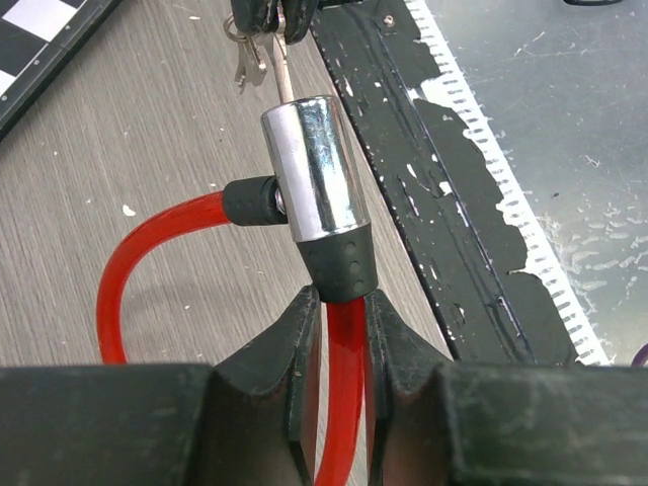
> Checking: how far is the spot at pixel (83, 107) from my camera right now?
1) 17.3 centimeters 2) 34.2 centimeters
2)
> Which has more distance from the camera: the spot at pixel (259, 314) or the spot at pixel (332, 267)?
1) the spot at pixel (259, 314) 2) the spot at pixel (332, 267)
1)
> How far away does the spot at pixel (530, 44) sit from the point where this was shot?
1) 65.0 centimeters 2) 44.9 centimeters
2)
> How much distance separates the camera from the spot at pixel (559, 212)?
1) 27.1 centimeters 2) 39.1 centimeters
2)
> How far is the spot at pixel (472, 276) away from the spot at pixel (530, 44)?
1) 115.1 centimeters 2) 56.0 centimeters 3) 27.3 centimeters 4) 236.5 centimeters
3)
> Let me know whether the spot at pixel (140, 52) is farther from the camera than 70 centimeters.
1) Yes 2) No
2)
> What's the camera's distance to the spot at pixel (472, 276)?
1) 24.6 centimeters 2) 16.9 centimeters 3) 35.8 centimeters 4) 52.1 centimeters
3)
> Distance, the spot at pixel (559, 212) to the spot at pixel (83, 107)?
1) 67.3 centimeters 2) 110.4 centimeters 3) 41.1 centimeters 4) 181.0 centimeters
3)
